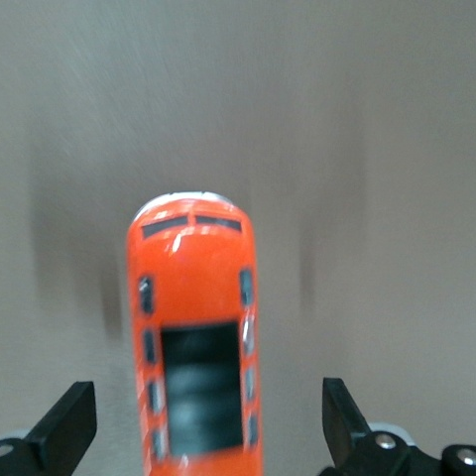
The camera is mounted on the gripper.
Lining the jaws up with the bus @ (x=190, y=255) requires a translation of 0.5 centimeters left and 6.0 centimeters up.
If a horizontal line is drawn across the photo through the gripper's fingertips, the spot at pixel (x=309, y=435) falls below it.
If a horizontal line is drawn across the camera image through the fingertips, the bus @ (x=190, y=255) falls above it.
